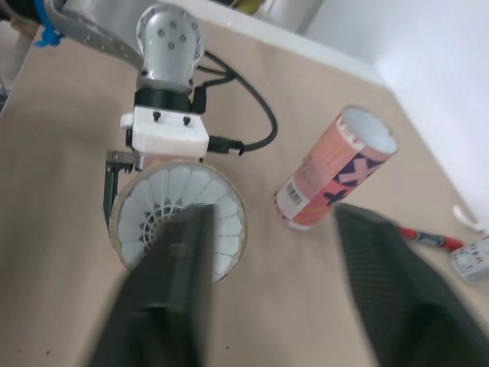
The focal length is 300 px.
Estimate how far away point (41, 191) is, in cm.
26.6
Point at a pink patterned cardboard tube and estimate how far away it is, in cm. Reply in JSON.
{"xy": [357, 143], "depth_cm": 27.4}
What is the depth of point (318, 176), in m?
0.313
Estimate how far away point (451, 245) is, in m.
0.465
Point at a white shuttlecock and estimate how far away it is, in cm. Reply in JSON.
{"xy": [166, 187], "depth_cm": 16.0}
